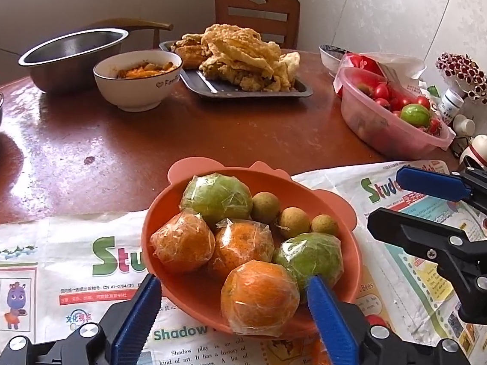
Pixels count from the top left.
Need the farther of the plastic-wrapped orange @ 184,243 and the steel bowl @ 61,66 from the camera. the steel bowl
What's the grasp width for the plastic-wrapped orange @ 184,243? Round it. 4 cm
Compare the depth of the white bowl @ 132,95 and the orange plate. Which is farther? the white bowl
